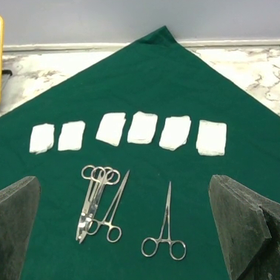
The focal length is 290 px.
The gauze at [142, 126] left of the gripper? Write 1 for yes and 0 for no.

0

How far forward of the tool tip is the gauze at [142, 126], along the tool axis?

12.0 in

